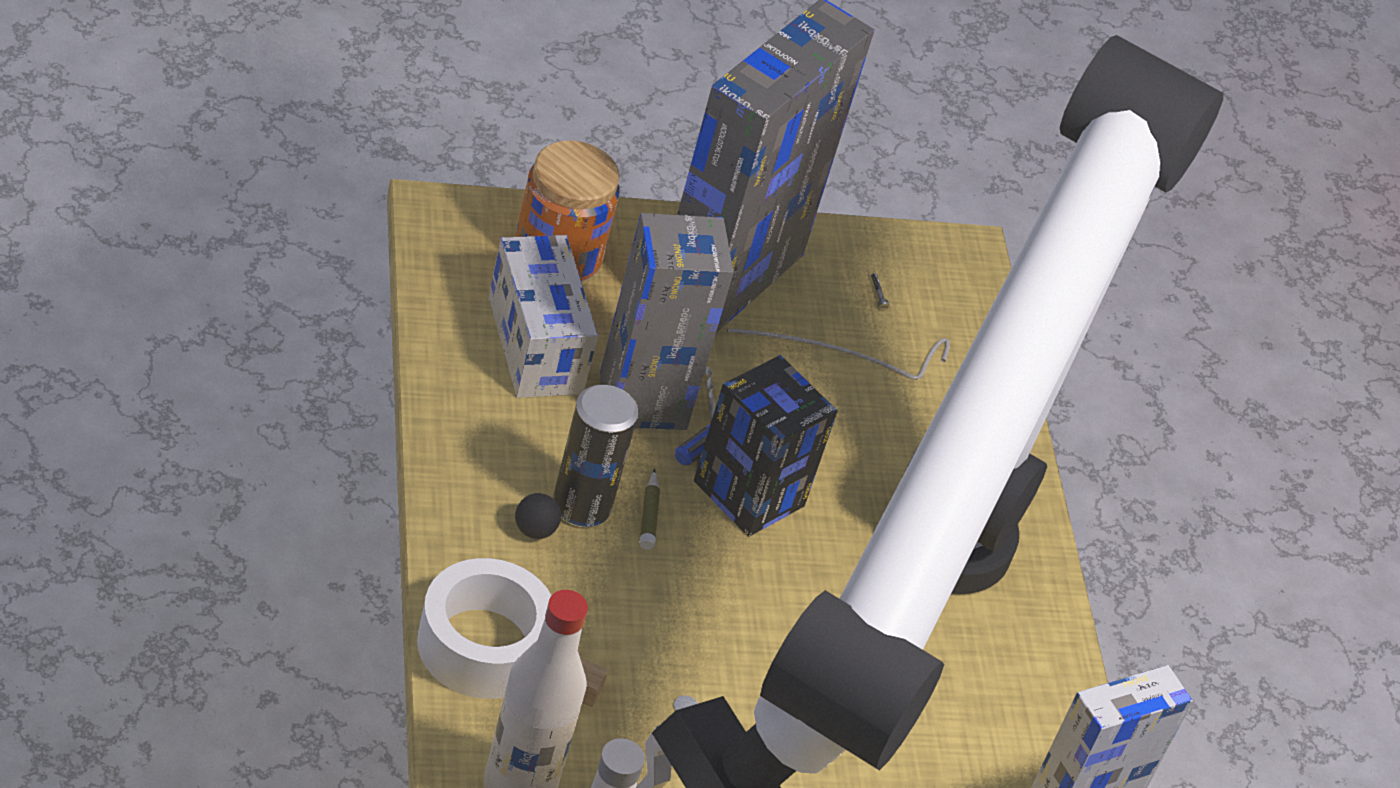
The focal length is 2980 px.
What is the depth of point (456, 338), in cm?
271.3
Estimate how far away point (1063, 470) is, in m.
3.65
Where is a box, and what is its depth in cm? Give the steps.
Pixel: (764, 445)
Endpoints: (736, 524), (791, 365)
Apparent size = √((791 − 736)² + (524 − 365)²) = 168 px
Physical size ≈ 15.2 cm
Depth = focal length × physical size / apparent size = 2980 × 15.2 / 168 = 269.6 cm
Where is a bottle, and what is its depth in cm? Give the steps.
Pixel: (541, 702)
Endpoints: (507, 683), (581, 702)
Apparent size = √((581 − 507)² + (702 − 683)²) = 76 px
Physical size ≈ 5.9 cm
Depth = focal length × physical size / apparent size = 2980 × 5.9 / 76 = 231.3 cm
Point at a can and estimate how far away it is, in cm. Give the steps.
Pixel: (595, 455)
Endpoints: (565, 448), (624, 463)
Apparent size = √((624 − 565)² + (463 − 448)²) = 61 px
Physical size ≈ 5.1 cm
Depth = focal length × physical size / apparent size = 2980 × 5.1 / 61 = 249.1 cm
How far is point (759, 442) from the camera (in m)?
2.55
